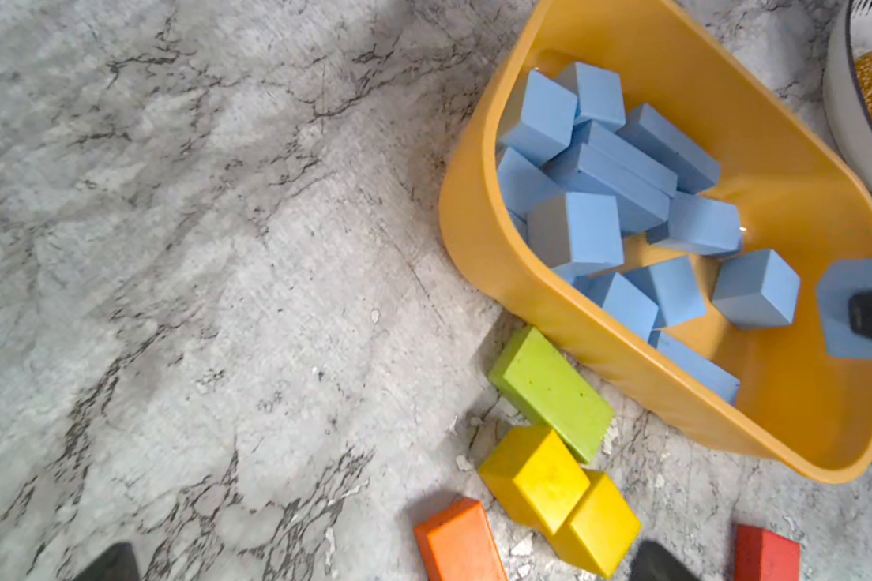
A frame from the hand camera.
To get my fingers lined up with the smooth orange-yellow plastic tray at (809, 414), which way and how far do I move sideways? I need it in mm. right 218 mm
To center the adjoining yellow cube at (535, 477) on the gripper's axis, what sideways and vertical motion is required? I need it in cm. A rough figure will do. right 6 cm, then down 8 cm
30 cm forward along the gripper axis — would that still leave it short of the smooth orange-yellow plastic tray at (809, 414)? no
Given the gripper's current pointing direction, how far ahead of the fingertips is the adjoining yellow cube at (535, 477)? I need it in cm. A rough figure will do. approximately 9 cm
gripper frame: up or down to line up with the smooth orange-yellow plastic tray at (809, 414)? down
